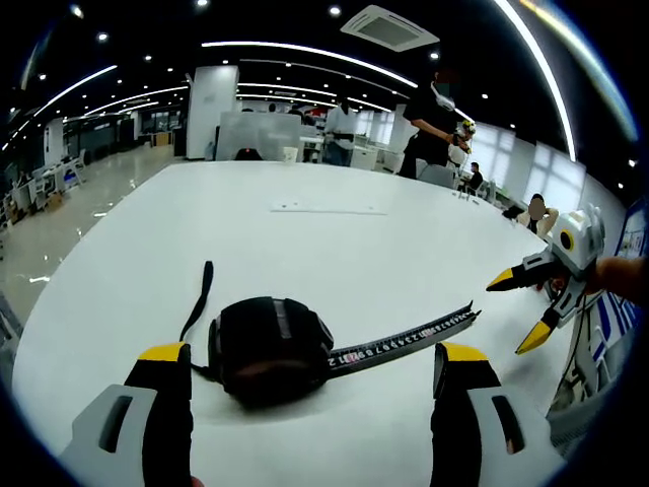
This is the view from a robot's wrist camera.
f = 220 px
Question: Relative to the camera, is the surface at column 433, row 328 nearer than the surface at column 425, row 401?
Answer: nope

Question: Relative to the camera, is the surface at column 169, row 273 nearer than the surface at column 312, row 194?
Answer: yep

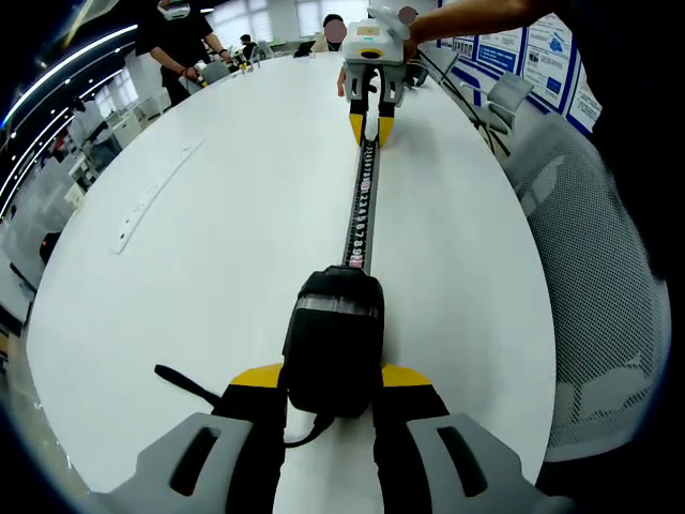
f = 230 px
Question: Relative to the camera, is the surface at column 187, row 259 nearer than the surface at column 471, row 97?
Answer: yep

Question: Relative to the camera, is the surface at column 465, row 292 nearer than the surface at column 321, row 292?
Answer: nope

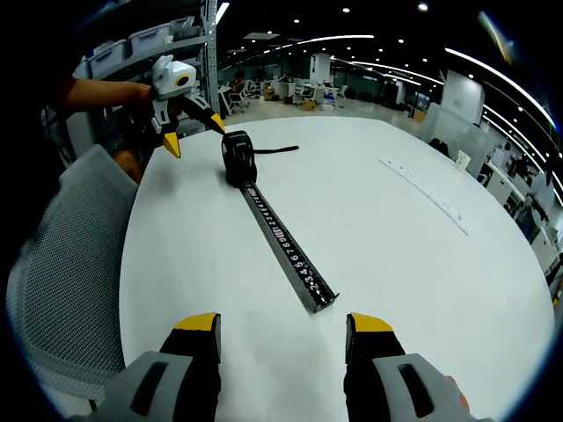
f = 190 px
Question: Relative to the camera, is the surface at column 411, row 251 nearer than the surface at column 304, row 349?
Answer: nope

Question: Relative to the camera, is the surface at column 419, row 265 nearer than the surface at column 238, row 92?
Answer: yep

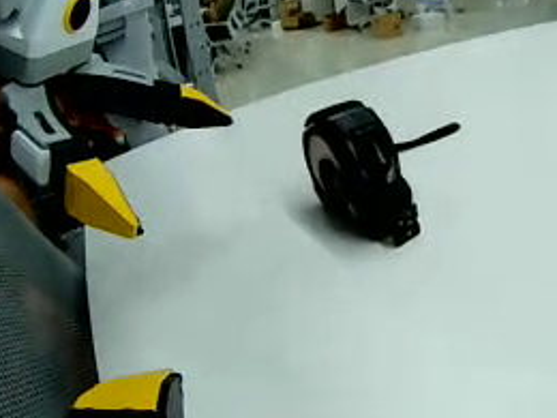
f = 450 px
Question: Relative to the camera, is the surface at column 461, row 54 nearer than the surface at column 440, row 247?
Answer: nope

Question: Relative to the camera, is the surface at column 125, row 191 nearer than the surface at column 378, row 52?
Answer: yep

